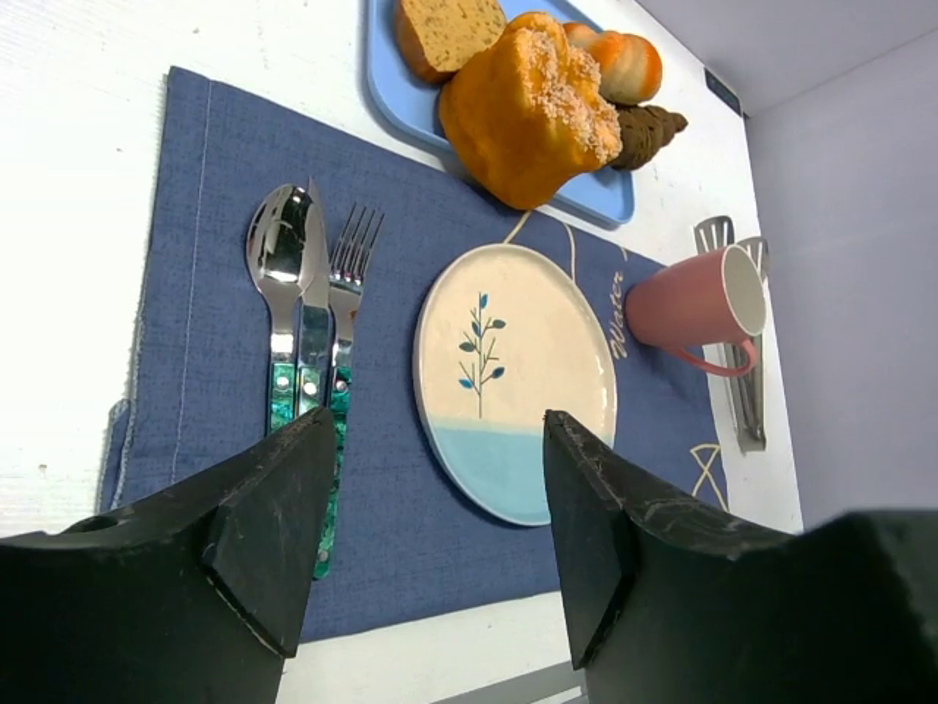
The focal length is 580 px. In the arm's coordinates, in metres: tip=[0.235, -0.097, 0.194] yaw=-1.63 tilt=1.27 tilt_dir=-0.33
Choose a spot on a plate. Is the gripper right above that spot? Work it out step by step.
Plate: at (509, 341)
Where the gripper would land: (206, 467)
Gap right in the picture ~ 0.202 m
Gap up in the picture ~ 0.106 m
Picture right, in the arm's axes = (cos(yaw), sin(yaw)) = (cos(-1.63), sin(-1.63)) = (-0.059, -0.998)
Picture up, in the arm's axes = (-sin(yaw), cos(yaw)) = (0.998, -0.059)
Move = gap right * picture right + gap up * picture up = 0.202 * (-0.059, -0.998) + 0.106 * (0.998, -0.059) = (0.094, -0.208) m
Target = tip + move = (0.235, -0.097) + (0.094, -0.208) = (0.329, -0.305) m
Distance to move = sqrt(0.094**2 + (-0.208)**2) = 0.228 m
Lined up (within 0.02 m)? 0.228 >= 0.02, so no
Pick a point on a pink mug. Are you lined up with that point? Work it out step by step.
Pink mug: at (705, 299)
Where the gripper would land: (206, 467)
Gap right in the picture ~ 0.357 m
Gap up in the picture ~ 0.156 m
Picture right, in the arm's axes = (cos(yaw), sin(yaw)) = (cos(-1.63), sin(-1.63)) = (-0.059, -0.998)
Picture up, in the arm's axes = (-sin(yaw), cos(yaw)) = (0.998, -0.059)
Move = gap right * picture right + gap up * picture up = 0.357 * (-0.059, -0.998) + 0.156 * (0.998, -0.059) = (0.135, -0.365) m
Target = tip + move = (0.235, -0.097) + (0.135, -0.365) = (0.370, -0.462) m
Distance to move = sqrt(0.135**2 + (-0.365)**2) = 0.389 m
Lined up (within 0.02 m)? 0.389 >= 0.02, so no
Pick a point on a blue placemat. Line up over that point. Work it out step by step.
Blue placemat: at (418, 556)
Where the gripper would land: (206, 467)
Gap right in the picture ~ 0.131 m
Gap up in the picture ~ -0.043 m
Picture right, in the arm's axes = (cos(yaw), sin(yaw)) = (cos(-1.63), sin(-1.63)) = (-0.059, -0.998)
Picture up, in the arm's axes = (-sin(yaw), cos(yaw)) = (0.998, -0.059)
Move = gap right * picture right + gap up * picture up = 0.131 * (-0.059, -0.998) + (-0.043) * (0.998, -0.059) = (-0.051, -0.128) m
Target = tip + move = (0.235, -0.097) + (-0.051, -0.128) = (0.184, -0.225) m
Distance to move = sqrt((-0.051)**2 + (-0.128)**2) = 0.138 m
Lined up already (within 0.02 m)? 0.138 >= 0.02, so no
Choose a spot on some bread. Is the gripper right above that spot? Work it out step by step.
Bread: at (525, 118)
Where the gripper would land: (206, 467)
Gap right in the picture ~ 0.149 m
Gap up in the picture ~ 0.232 m
Picture right, in the arm's axes = (cos(yaw), sin(yaw)) = (cos(-1.63), sin(-1.63)) = (-0.059, -0.998)
Picture up, in the arm's axes = (-sin(yaw), cos(yaw)) = (0.998, -0.059)
Move = gap right * picture right + gap up * picture up = 0.149 * (-0.059, -0.998) + 0.232 * (0.998, -0.059) = (0.223, -0.162) m
Target = tip + move = (0.235, -0.097) + (0.223, -0.162) = (0.458, -0.259) m
Distance to move = sqrt(0.223**2 + (-0.162)**2) = 0.276 m
Lined up (within 0.02 m)? 0.276 >= 0.02, so no
